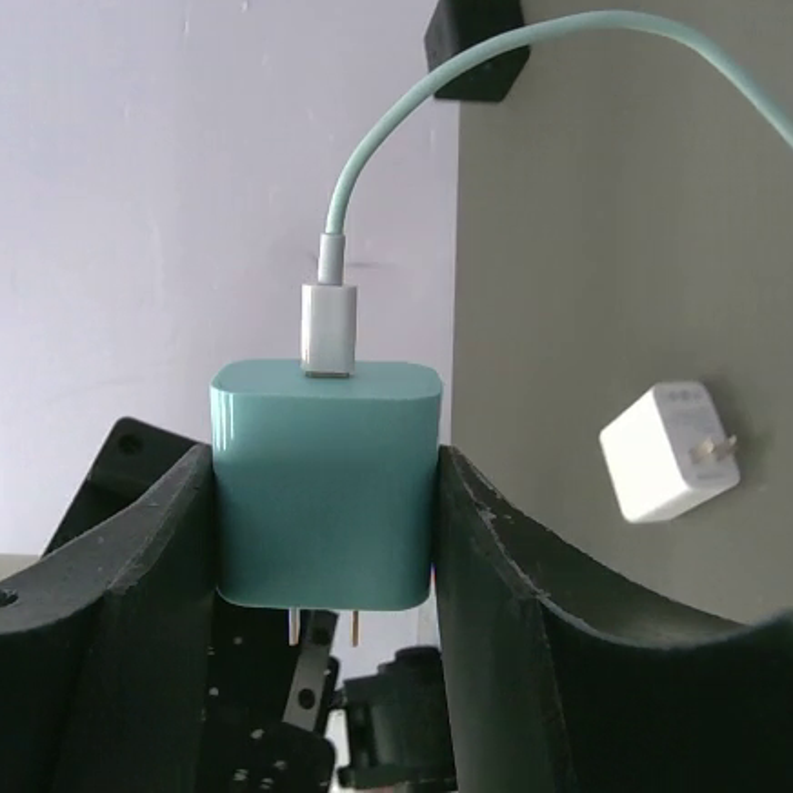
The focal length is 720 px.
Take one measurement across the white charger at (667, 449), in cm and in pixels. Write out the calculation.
Physical size ~ 6.2 cm
Opposite edges: (612, 477), (721, 423)
Apparent size = sqrt((721 - 612)**2 + (477 - 423)**2) = 122 px
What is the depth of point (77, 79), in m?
0.669
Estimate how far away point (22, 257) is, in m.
0.689
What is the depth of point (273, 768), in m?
0.198
